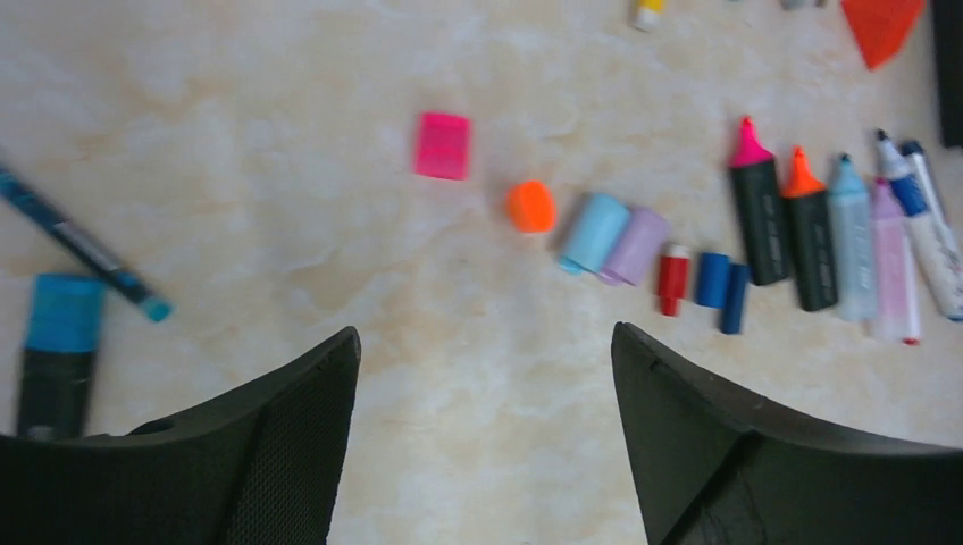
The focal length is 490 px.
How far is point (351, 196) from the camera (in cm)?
25.0
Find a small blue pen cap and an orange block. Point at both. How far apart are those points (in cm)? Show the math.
Small blue pen cap: at (68, 295), depth: about 21.6 cm
Orange block: at (529, 204), depth: about 23.8 cm
Gap in the image plane: about 21.2 cm
Depth gap = 23.8 - 21.6 = 2.2 cm
Total distance = sqrt(gap in the image plane^2 + depth gap^2) = sqrt(21.2^2 + 2.2^2) = 21.3 cm
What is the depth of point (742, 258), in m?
0.294
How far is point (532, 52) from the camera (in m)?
0.262
